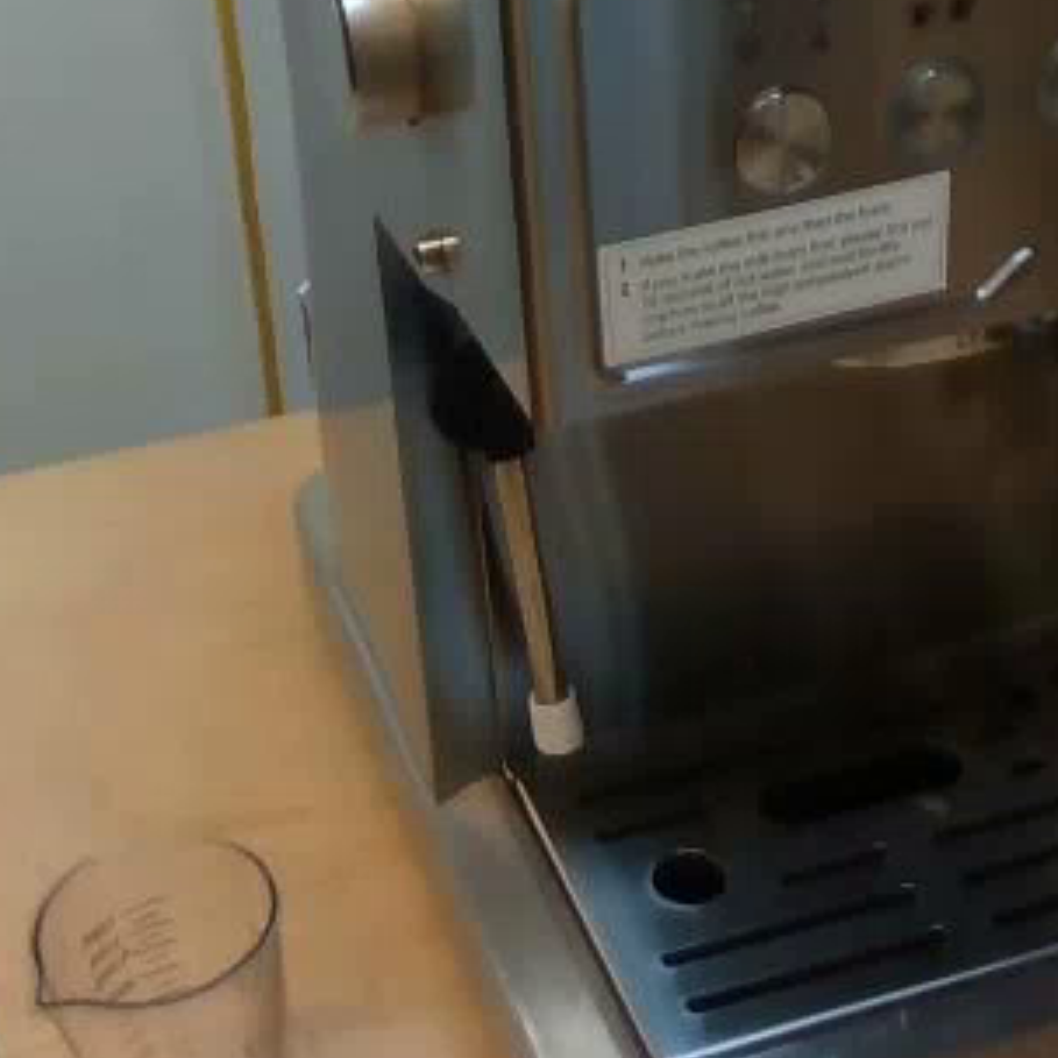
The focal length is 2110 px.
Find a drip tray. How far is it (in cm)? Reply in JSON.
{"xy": [797, 881], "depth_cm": 52.6}
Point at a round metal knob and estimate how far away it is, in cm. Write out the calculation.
Position in the image: (780, 127)
Endpoints: (782, 89), (782, 193)
Size in the image = 193 − 89 = 104 px
True size ≈ 1.9 cm
Distance = focal length × true size / size in the image = 2110 × 1.9 / 104 = 38.5 cm
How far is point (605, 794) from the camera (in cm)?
55.9
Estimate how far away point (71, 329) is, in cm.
133.3
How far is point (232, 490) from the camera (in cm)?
81.0
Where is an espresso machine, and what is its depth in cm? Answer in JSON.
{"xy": [920, 78], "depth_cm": 37.6}
